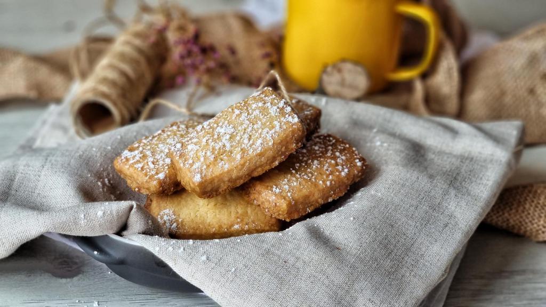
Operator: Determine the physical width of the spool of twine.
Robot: Edge to edge, the spool of twine spans 0.037m.
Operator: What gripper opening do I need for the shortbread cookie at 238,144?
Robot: The true width of the shortbread cookie at 238,144 is 0.033m.
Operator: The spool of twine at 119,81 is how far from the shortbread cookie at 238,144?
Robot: The vector from the shortbread cookie at 238,144 to the spool of twine at 119,81 has a length of 0.172m.
